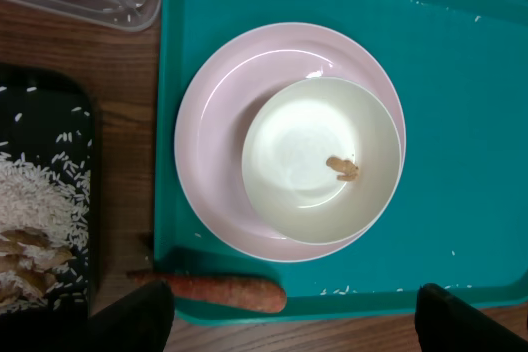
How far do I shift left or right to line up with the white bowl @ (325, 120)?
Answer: 2.5 cm to the right
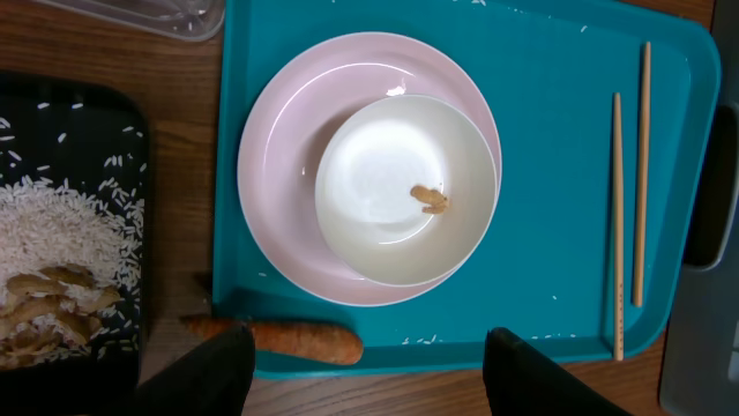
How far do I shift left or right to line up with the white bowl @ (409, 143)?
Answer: 2.8 cm to the right
